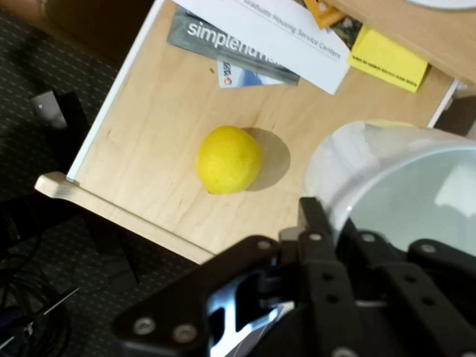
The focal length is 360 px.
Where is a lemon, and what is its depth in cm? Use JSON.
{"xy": [227, 159], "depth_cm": 36.6}
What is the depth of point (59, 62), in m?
1.073
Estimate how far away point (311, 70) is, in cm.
41.5
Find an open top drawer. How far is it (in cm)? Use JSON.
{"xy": [154, 134], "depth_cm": 41.6}
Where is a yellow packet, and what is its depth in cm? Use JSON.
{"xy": [385, 60], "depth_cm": 41.1}
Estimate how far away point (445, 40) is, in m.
0.386
